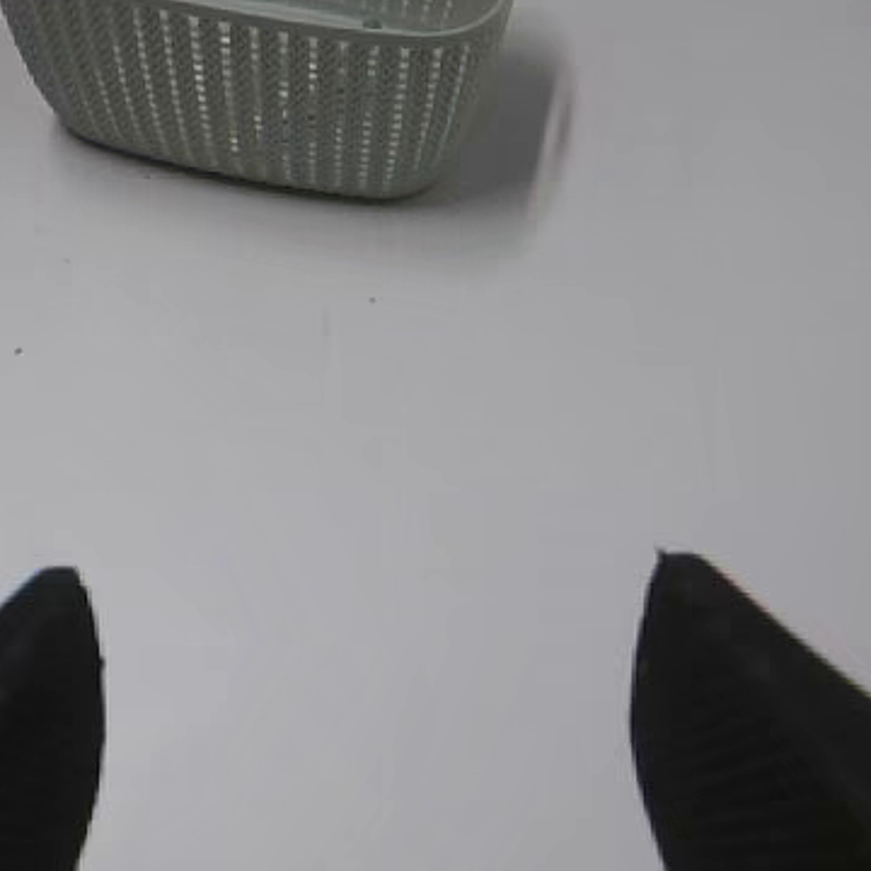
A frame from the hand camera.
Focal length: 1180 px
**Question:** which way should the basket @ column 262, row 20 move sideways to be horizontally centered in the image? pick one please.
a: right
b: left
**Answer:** a: right

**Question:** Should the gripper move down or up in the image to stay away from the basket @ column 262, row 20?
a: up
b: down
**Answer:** b: down

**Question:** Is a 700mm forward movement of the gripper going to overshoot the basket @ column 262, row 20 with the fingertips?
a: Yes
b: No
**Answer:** a: Yes

